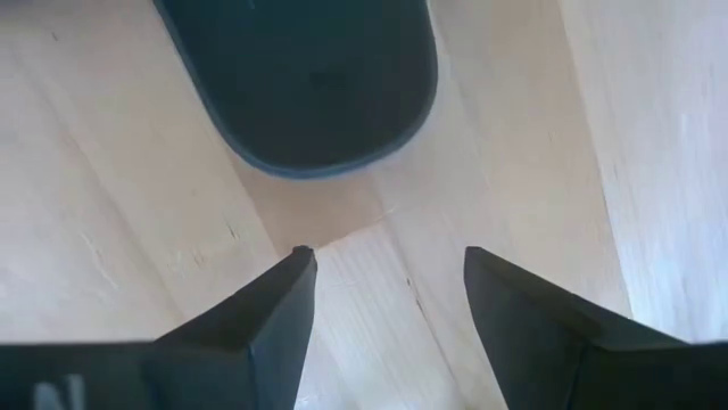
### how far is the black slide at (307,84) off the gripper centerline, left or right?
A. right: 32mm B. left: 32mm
B

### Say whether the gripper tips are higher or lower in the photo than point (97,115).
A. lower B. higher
A

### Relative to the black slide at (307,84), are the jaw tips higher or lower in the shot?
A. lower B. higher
A

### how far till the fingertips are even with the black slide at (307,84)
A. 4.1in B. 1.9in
B

